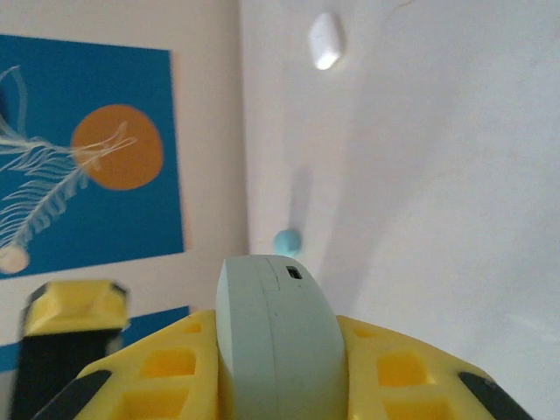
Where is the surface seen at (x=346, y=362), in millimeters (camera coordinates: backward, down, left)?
(-70, 31, -14)

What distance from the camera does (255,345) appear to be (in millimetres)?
65

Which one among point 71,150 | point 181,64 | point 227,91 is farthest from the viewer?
point 227,91

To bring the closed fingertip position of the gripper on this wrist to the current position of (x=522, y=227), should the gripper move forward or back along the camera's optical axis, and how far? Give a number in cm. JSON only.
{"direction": "forward", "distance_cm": 15.0}

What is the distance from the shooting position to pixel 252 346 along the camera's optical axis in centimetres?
6.5

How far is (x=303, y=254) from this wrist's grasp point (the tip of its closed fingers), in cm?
44.6

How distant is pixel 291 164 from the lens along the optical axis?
54.2cm

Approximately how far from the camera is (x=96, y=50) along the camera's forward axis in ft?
2.033

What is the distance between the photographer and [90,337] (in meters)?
0.212

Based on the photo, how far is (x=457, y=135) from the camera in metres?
0.283

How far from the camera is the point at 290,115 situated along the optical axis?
1.747 ft

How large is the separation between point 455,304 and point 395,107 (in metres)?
0.194

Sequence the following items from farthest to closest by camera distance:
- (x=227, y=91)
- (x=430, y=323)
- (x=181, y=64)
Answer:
1. (x=227, y=91)
2. (x=181, y=64)
3. (x=430, y=323)

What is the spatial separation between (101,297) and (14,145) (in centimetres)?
55.7

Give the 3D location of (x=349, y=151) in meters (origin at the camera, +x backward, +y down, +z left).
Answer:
(-0.411, -0.070, -0.085)

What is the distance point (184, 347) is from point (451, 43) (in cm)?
31.2

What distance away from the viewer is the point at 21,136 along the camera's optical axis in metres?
0.589

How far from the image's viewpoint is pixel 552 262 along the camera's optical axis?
0.229 metres

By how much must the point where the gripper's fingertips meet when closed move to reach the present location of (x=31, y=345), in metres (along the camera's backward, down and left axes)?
(-0.110, 0.047, 0.149)

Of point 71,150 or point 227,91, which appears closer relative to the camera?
point 71,150

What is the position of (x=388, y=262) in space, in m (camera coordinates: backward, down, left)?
(-0.369, 0.056, -0.119)

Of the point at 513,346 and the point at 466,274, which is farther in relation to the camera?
the point at 466,274

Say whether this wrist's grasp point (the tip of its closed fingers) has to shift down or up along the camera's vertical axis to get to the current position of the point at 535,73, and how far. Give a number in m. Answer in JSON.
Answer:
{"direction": "up", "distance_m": 0.125}

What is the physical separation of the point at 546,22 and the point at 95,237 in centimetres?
71.1

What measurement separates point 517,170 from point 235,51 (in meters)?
0.636

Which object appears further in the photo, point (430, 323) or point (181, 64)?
point (181, 64)

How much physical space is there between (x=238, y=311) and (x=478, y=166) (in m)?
0.265
